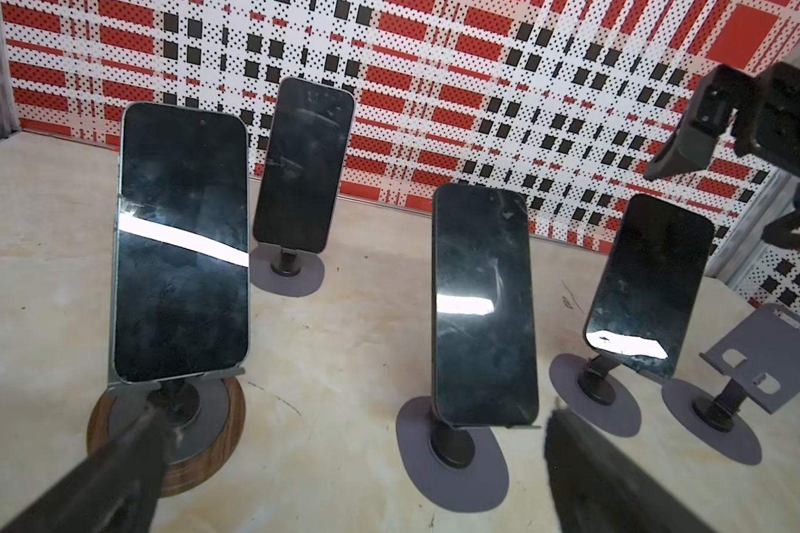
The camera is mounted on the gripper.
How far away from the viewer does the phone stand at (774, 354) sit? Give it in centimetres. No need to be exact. 35cm
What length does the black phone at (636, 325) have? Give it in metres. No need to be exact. 0.14m
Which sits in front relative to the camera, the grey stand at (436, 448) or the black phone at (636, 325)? the grey stand
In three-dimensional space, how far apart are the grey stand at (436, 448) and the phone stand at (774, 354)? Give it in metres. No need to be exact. 0.32m
